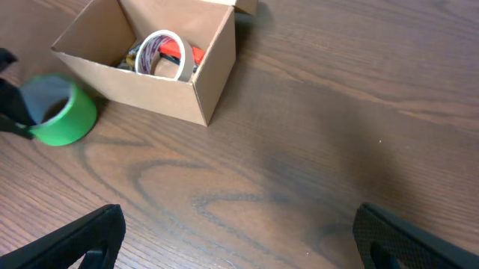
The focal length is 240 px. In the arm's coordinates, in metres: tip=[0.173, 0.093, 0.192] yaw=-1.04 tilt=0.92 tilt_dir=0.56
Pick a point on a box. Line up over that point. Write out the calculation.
Box: pixel (115, 22)
Spot straight below the gripper: (244, 249)
Gap right in the image ~ -0.192 m
Gap up in the image ~ 0.307 m
Image right, in the arm's axes = (cos(yaw), sin(yaw)) = (cos(-1.04), sin(-1.04)) = (0.506, -0.862)
Image up, in the arm's axes = (-sin(yaw), cos(yaw)) = (0.862, 0.506)
Move = gap right * image right + gap up * image up = -0.192 * (0.506, -0.862) + 0.307 * (0.862, 0.506) = (0.167, 0.321) m
Target = tip + move = (0.173, 0.093) + (0.167, 0.321) = (0.340, 0.414) m
Length of the move = sqrt(0.167**2 + 0.321**2) = 0.362 m
Lined up before moving (within 0.02 m)? 0.362 >= 0.02, so no
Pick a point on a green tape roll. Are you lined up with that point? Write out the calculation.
Green tape roll: pixel (72, 103)
Spot straight below the gripper: (244, 249)
Gap right in the image ~ -0.219 m
Gap up in the image ~ 0.164 m
Image right, in the arm's axes = (cos(yaw), sin(yaw)) = (cos(-1.04), sin(-1.04)) = (0.506, -0.862)
Image up, in the arm's axes = (-sin(yaw), cos(yaw)) = (0.862, 0.506)
Move = gap right * image right + gap up * image up = -0.219 * (0.506, -0.862) + 0.164 * (0.862, 0.506) = (0.031, 0.272) m
Target = tip + move = (0.173, 0.093) + (0.031, 0.272) = (0.204, 0.365) m
Length of the move = sqrt(0.031**2 + 0.272**2) = 0.274 m
Lined up (within 0.02 m)? 0.274 >= 0.02, so no
